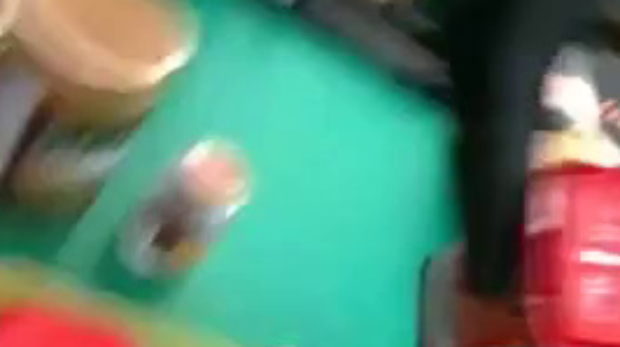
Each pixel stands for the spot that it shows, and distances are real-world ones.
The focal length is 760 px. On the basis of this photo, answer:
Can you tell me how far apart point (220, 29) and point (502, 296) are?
1.177 feet

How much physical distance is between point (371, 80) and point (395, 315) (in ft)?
0.626

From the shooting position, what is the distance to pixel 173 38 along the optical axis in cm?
29.4

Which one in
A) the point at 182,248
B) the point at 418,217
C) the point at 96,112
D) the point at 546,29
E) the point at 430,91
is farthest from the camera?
the point at 430,91

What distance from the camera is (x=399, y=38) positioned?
1.889 ft

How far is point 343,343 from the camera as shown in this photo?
1.328 feet

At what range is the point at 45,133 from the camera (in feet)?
0.973

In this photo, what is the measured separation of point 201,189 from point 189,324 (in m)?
0.070

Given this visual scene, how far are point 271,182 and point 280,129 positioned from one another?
0.143ft

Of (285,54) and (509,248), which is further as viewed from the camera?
(285,54)

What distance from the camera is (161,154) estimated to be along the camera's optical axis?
412 mm

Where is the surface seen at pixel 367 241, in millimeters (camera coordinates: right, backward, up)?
(36, -460, -41)

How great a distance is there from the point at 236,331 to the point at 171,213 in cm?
6.9

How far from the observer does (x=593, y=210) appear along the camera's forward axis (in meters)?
0.162

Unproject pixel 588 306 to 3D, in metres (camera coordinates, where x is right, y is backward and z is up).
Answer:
(0.061, -0.157, -0.029)

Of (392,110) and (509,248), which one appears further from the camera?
(392,110)

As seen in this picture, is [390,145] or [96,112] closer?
[96,112]

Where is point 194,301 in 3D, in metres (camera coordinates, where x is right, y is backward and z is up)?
(-0.054, -0.371, -0.062)

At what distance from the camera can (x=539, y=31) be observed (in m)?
0.163

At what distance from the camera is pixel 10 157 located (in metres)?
0.309

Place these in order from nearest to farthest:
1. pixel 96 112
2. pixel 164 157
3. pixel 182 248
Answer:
1. pixel 96 112
2. pixel 182 248
3. pixel 164 157

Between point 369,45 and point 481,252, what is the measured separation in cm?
41.0

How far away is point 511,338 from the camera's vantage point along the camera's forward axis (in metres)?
0.167
